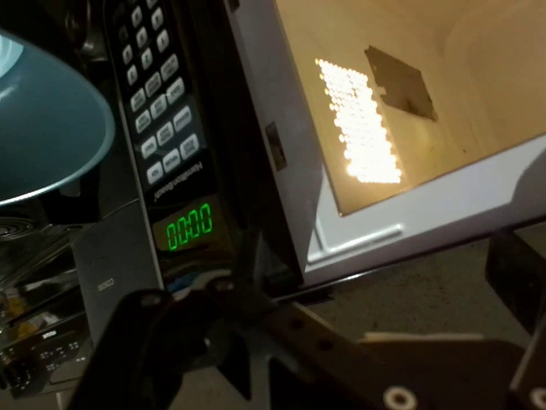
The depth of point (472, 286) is 49 cm.
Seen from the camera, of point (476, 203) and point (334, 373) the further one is point (476, 203).
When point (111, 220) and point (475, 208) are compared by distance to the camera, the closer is point (475, 208).
